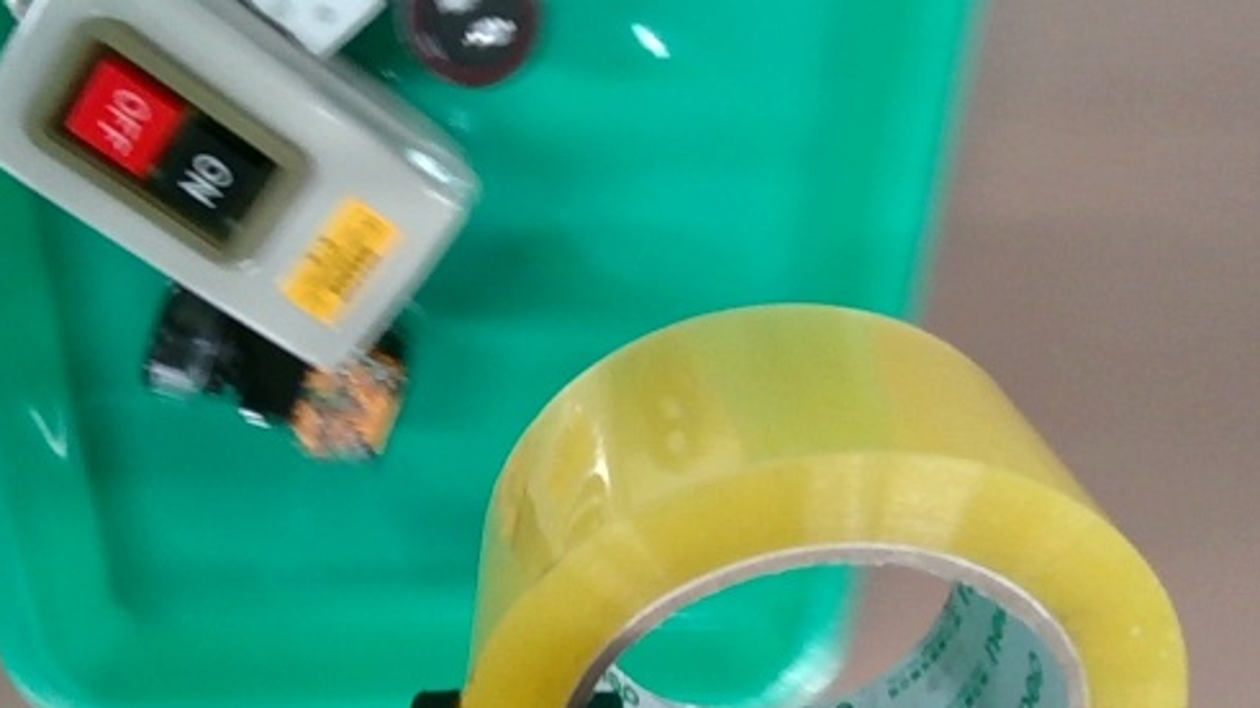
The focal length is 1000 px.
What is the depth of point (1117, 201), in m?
0.286
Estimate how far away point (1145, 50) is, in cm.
26.6
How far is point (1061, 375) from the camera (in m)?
0.312
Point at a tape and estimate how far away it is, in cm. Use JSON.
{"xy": [745, 445], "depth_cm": 12.8}
